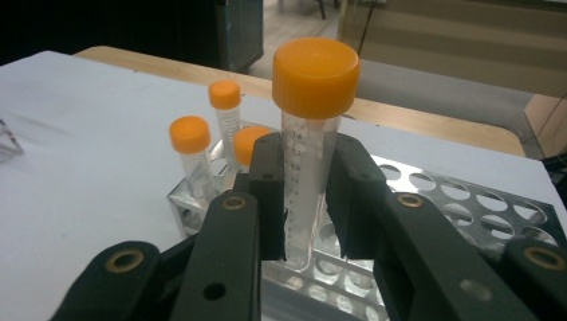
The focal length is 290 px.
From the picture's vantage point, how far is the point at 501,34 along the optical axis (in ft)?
3.92

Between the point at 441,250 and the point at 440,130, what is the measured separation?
424 mm

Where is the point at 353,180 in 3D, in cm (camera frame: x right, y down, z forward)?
(1.8, 0.5, 7.6)

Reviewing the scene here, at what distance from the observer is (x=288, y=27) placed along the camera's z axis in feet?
9.33

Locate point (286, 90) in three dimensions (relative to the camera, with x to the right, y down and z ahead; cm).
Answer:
(0.1, -1.5, 6.3)

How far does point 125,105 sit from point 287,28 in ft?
8.88

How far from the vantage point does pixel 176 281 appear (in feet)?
0.21

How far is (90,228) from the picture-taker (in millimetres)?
253

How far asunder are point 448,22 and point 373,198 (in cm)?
147.4

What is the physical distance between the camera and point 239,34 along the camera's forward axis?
67.19 inches

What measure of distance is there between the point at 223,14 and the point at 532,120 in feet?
5.98

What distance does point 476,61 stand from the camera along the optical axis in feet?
4.20

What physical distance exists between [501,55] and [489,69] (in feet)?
0.21

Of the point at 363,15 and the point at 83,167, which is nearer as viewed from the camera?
the point at 83,167

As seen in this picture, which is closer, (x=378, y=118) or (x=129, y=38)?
(x=378, y=118)

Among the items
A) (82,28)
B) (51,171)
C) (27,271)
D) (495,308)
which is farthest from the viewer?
(82,28)

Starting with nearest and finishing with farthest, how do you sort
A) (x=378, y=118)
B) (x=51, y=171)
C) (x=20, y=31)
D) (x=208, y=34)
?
1. (x=51, y=171)
2. (x=378, y=118)
3. (x=20, y=31)
4. (x=208, y=34)

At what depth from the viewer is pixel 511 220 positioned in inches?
7.30

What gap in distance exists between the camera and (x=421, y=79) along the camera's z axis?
2.10 m

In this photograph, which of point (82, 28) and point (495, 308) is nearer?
point (495, 308)

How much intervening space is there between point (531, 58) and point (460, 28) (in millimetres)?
309

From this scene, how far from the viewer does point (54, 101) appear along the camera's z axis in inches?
15.94

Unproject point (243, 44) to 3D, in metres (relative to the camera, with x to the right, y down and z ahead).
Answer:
(-0.247, -0.712, 1.796)
